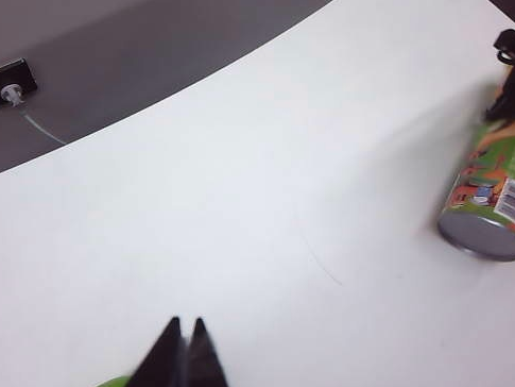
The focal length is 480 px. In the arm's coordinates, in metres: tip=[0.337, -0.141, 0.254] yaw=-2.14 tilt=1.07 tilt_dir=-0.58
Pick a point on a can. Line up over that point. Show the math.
Can: at (488, 212)
Spot straight below the gripper: below the picture
Offset right in the picture ≈ 0.211 m
Offset up in the picture ≈ 0.141 m
Picture right, in the arm's axes = (cos(yaw), sin(yaw)) = (cos(-2.14), sin(-2.14)) = (-0.539, -0.842)
Picture up, in the arm's axes = (-sin(yaw), cos(yaw)) = (0.842, -0.539)
Move = offset right × picture right + offset up × picture up = 0.211 × (-0.539, -0.842) + 0.141 × (0.842, -0.539) = (0.005, -0.254) m
New position = tip + move = (0.337, -0.141) + (0.005, -0.254) = (0.342, -0.395) m
Distance to move = √(0.005² + (-0.254)²) = 0.254 m
Lined up before the move (within 0.02 m)? 0.254 ≥ 0.02, so no
